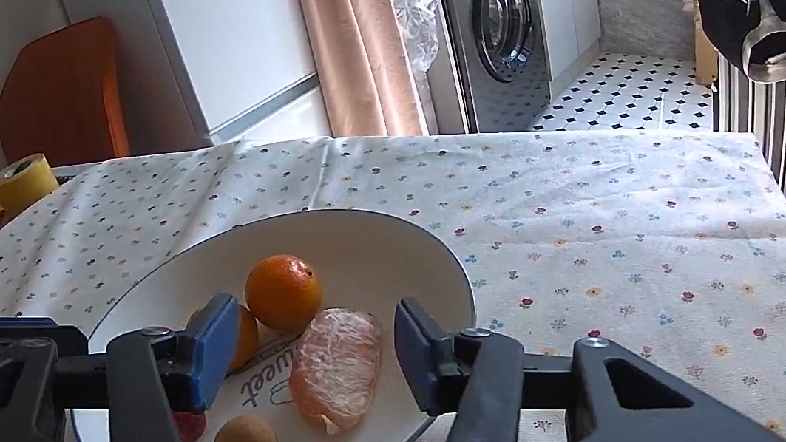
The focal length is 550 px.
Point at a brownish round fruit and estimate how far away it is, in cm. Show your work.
Pixel: (283, 292)
Endpoints: (257, 319), (310, 266)
Apparent size = √((310 − 257)² + (319 − 266)²) = 75 px
Actual size ≈ 4.0 cm
Distance = focal length × actual size ÷ apparent size = 550 × 4.0 ÷ 75 = 29.3 cm
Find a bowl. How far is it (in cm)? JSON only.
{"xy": [370, 262], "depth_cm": 30.7}
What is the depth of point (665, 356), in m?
0.21
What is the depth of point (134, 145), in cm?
133.4
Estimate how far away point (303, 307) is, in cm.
28.5
